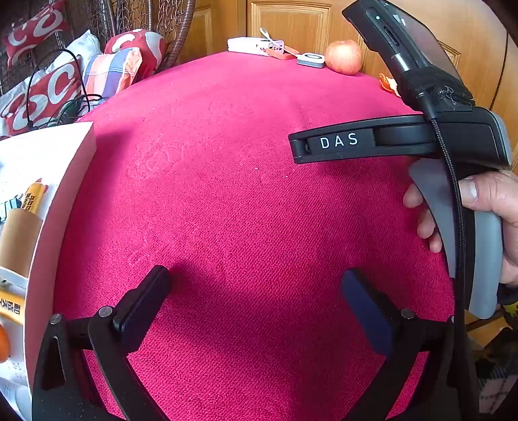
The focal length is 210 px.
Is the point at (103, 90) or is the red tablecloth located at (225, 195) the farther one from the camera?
The point at (103, 90)
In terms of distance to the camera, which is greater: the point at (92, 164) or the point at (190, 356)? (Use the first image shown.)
The point at (92, 164)
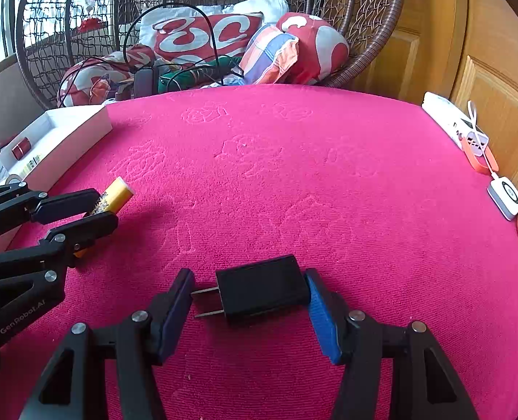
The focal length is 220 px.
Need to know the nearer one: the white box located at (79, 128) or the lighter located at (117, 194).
The lighter
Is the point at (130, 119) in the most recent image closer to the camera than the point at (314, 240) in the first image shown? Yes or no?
No
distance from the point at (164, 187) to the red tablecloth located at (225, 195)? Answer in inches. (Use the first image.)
2.0 in
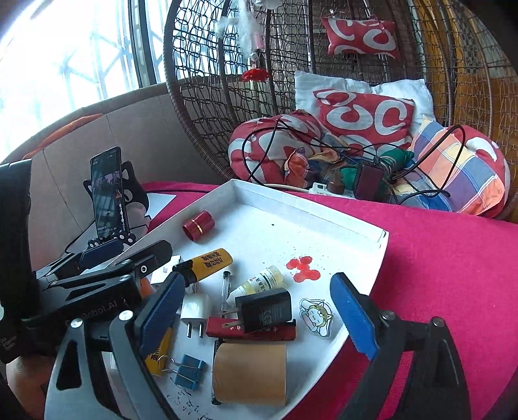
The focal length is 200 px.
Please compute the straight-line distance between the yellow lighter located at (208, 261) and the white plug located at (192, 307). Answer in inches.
1.9 in
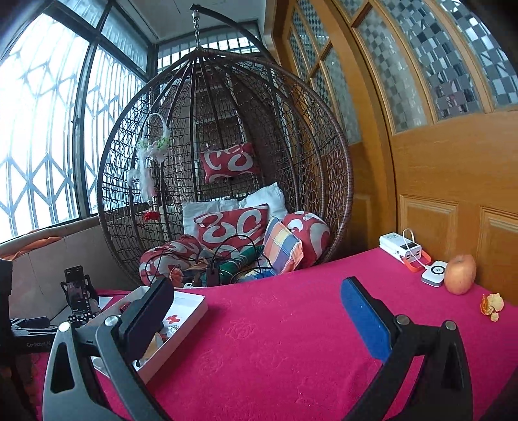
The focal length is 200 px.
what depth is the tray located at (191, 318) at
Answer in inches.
14.6 in
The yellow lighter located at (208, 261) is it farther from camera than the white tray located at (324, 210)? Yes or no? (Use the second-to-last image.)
No
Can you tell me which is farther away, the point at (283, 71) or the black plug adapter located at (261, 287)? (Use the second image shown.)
The point at (283, 71)
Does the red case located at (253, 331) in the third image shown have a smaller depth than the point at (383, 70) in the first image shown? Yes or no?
Yes
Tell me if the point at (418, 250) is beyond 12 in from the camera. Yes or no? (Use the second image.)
No
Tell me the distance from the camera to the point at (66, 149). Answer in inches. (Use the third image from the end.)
7.3 in
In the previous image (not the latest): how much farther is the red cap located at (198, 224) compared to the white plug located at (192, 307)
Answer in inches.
4.0 in
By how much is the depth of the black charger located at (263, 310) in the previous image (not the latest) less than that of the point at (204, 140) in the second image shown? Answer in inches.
3.0 in
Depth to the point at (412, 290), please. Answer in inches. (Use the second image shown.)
4.5 in
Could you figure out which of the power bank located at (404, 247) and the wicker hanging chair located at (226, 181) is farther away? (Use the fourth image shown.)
The wicker hanging chair
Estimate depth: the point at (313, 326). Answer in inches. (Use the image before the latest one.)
6.0 in
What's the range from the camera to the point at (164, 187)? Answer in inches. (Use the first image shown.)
5.9 in
